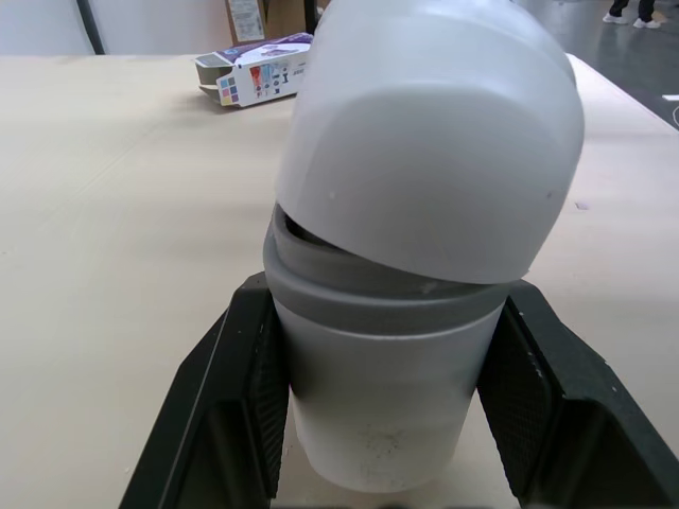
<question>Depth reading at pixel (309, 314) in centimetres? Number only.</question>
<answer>6.4</answer>
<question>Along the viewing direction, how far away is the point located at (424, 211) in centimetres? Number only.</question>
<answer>5.4</answer>
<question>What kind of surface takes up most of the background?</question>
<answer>It is a pale, cream-coloured tabletop.</answer>
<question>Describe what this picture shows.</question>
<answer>A black two-jawed gripper holds a white and grey container with a tilted, rounded white lid above a pale table, with a small printed box further back.</answer>
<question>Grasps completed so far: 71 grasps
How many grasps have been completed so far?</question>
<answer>So far, 71 grasps have been completed.</answer>
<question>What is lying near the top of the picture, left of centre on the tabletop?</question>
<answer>It is a small white and purple cardboard box with coloured printing on it.</answer>
